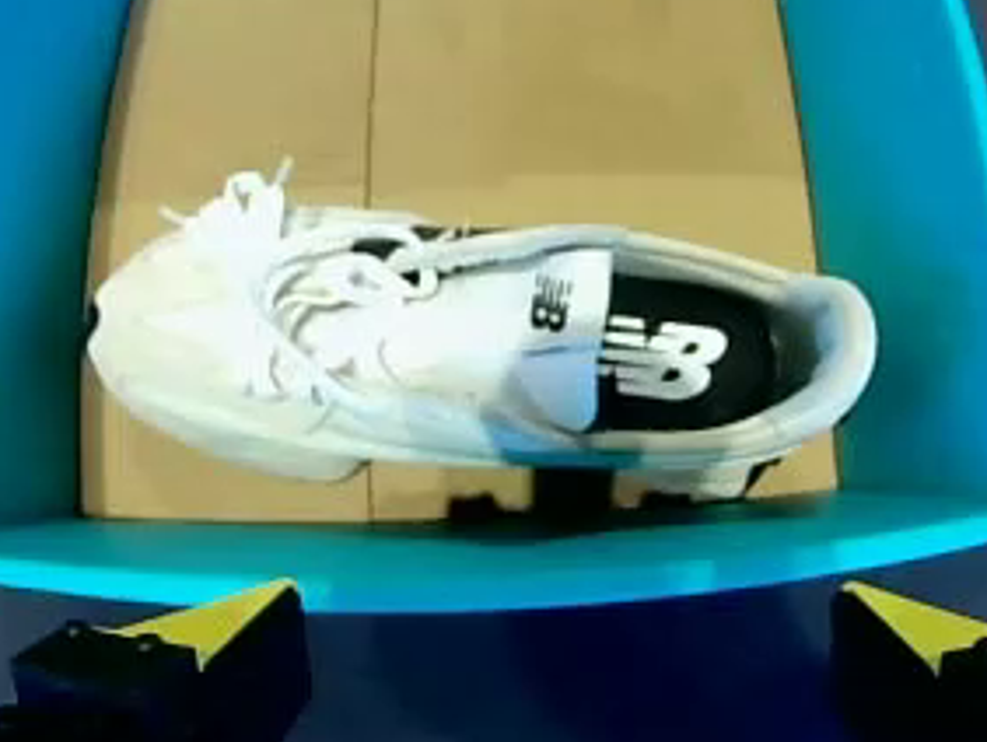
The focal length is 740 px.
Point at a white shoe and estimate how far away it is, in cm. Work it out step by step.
Pixel: (491, 341)
Edges: (462, 467), (501, 228)
Span in pixels = sqrt((501 - 462)**2 + (467 - 228)**2) = 242 px
Real span ~ 7.3 cm
Depth = focal length * real span / span in pixels = 740 * 7.3 / 242 = 22.3 cm
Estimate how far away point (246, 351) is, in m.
0.227
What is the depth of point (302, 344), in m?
0.226
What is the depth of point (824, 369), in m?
0.217
